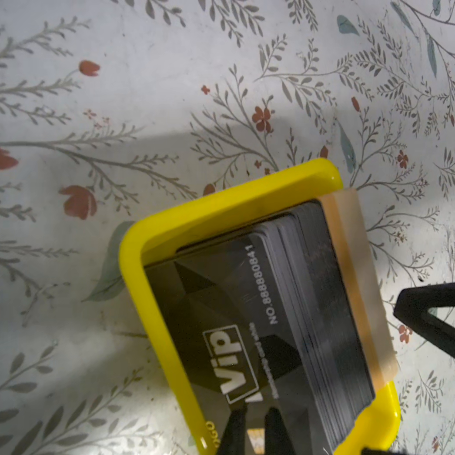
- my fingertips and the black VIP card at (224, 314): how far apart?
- 3.6 cm
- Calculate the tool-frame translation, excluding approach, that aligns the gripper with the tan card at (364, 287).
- right: 4.9 cm and up: 2.1 cm
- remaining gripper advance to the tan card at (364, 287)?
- 4.5 cm
